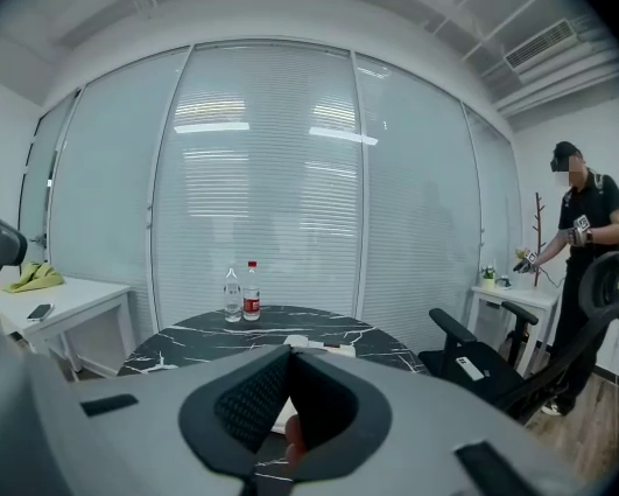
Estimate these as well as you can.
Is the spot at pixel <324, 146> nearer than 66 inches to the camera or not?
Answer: yes
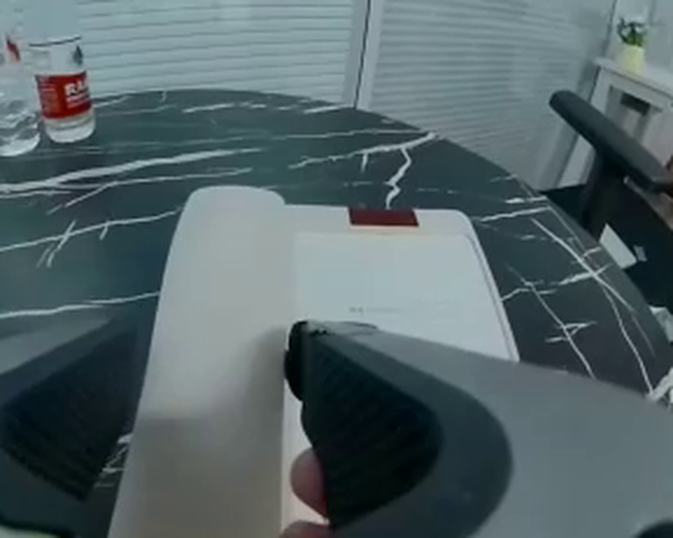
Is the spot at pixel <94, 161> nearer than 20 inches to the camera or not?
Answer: yes
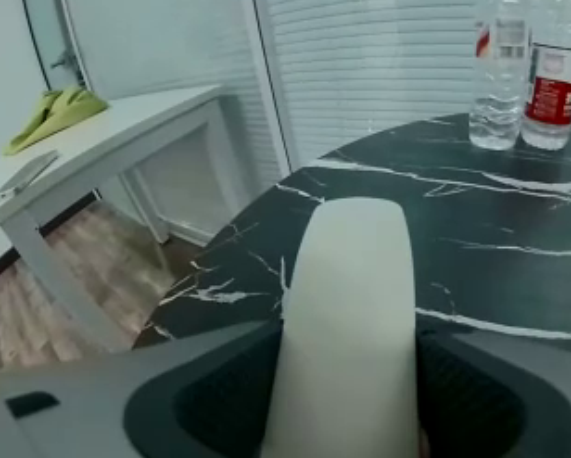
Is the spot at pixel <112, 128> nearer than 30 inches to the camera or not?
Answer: yes
